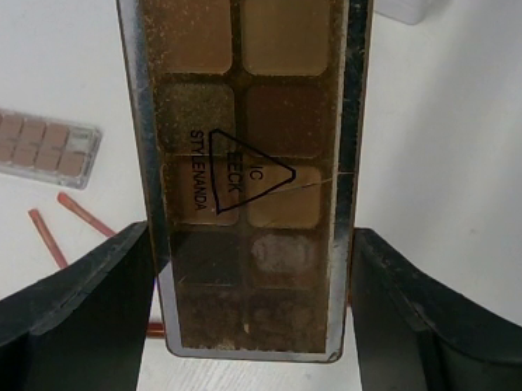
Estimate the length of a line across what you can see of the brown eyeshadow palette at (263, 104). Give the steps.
Real size ≈ 5.1 cm
Endpoints: (134, 122), (362, 91)
Size in pixels = sqrt((362 - 134)^2 + (122 - 91)^2) = 230 px
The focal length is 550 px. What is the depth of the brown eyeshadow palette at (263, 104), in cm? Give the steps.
Distance = focal length * real size / size in pixels = 550 * 5.1 / 230 = 12.2 cm
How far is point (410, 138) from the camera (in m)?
0.422
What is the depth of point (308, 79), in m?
0.116
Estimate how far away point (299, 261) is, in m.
0.139
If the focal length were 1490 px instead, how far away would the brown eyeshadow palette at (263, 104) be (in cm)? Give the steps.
Distance = focal length * real size / size in pixels = 1490 * 5.1 / 230 = 33.0 cm
